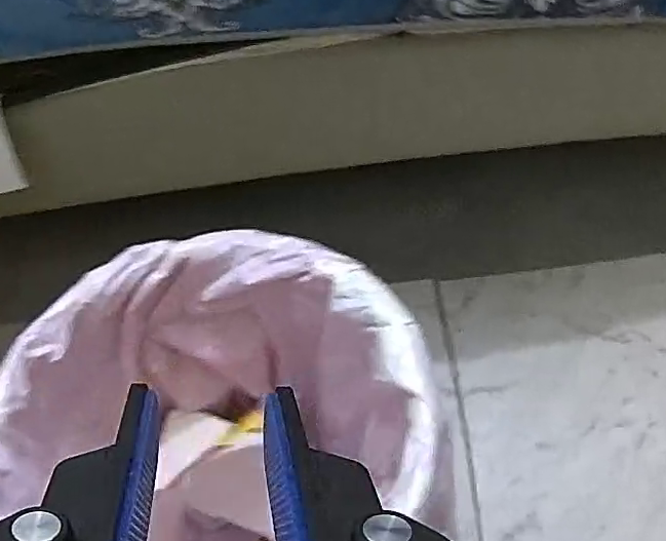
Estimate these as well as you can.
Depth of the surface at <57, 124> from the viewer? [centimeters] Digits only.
54.2
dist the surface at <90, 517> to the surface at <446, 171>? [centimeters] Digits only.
78.5
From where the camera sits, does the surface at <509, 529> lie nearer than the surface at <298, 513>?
Nope.
